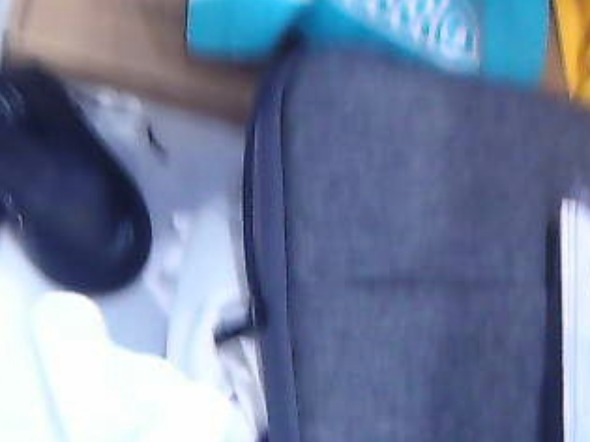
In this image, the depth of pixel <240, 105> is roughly 43.5 cm.
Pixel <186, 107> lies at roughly 43.8 cm from the camera.
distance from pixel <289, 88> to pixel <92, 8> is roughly 13.1 cm
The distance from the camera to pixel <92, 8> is 41.3 cm.
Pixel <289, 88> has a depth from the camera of 34.6 cm.
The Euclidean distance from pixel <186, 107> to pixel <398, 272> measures 15.3 cm.
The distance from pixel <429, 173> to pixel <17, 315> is 19.3 cm.
